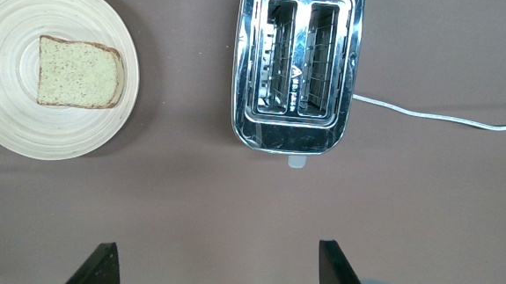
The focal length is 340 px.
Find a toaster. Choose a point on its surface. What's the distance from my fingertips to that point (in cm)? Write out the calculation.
Where the fingertips would meet: at (219, 247), depth ≈ 16.4 cm
Toaster: at (301, 53), depth ≈ 42.5 cm
Ahead = object depth - fingertip depth = 42.5 - 16.4 = 26.1 cm
Right of the fingertips ≈ 8.5 cm
Down from the fingertips ≈ -14.8 cm
Total distance = sqrt(ahead^2 + right^2 + down^2) = sqrt(26.1^2 + 8.5^2 + (-14.8)^2) = 31.2 cm
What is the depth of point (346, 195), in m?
0.650
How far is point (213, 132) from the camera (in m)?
0.622
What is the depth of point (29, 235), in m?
0.655
